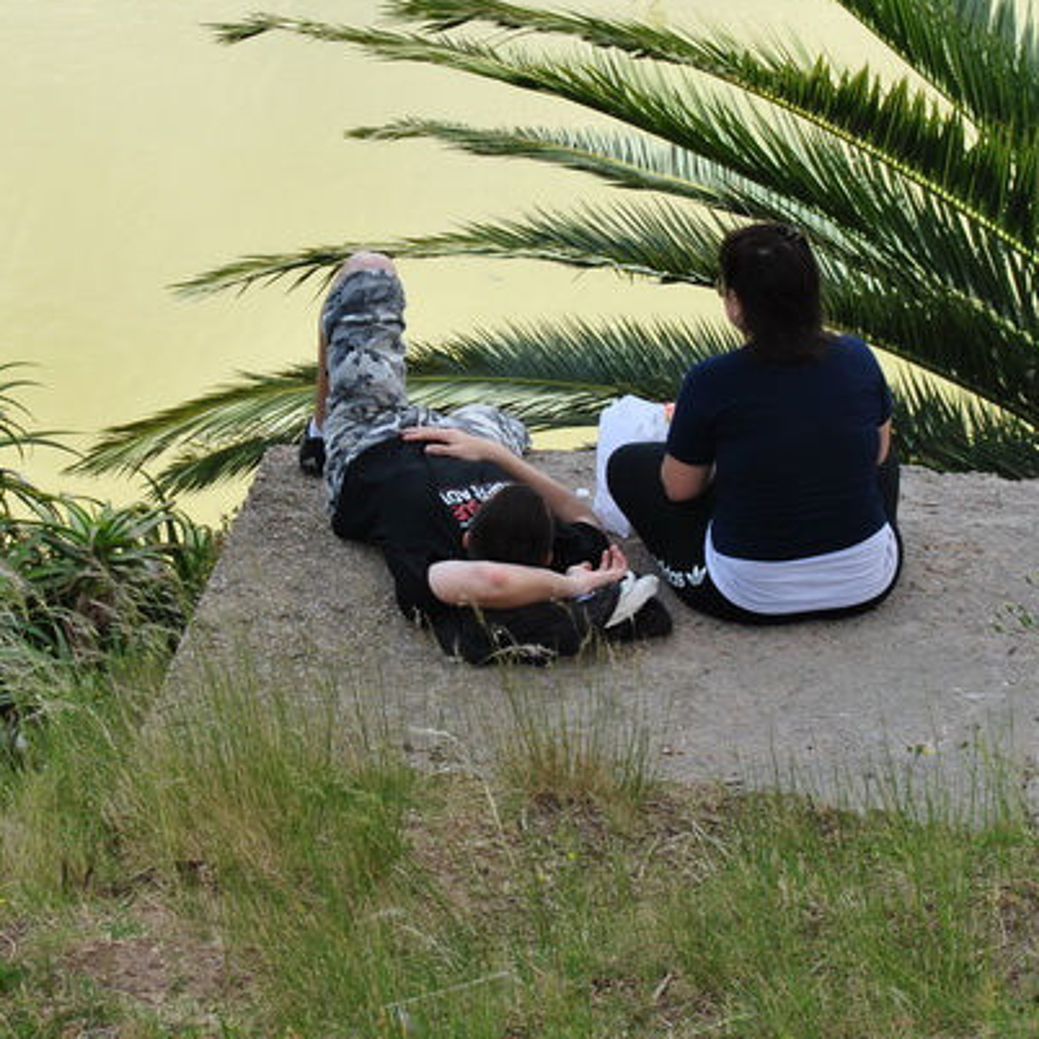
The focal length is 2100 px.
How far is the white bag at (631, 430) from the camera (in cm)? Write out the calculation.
Edge pixels: (640, 398), (607, 531)
True span ≈ 33.1 cm
Span in pixels = √((640 − 607)² + (531 − 398)²) = 137 px
Depth = focal length × true span / span in pixels = 2100 × 33.1 / 137 = 507.4 cm
